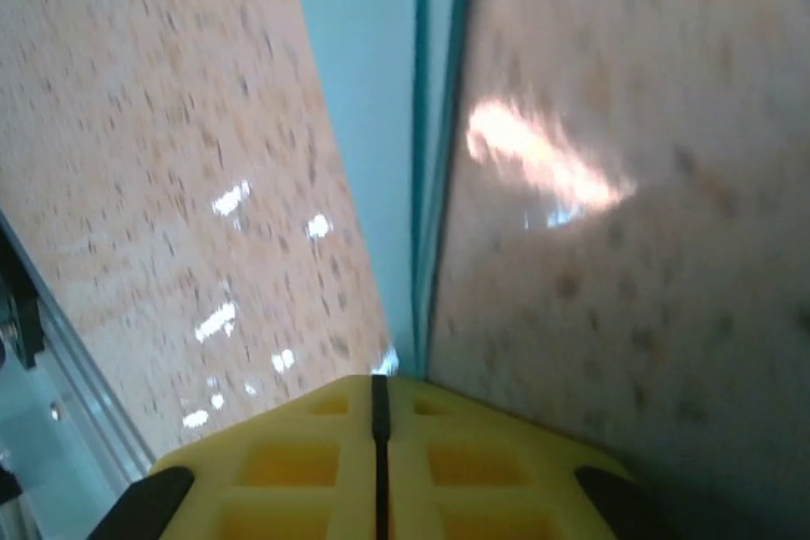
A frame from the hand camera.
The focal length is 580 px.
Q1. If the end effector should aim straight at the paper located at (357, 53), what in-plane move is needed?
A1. 0.4 cm to the left, then 5.4 cm up

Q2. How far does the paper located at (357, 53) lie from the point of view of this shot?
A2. roughly 7.8 cm

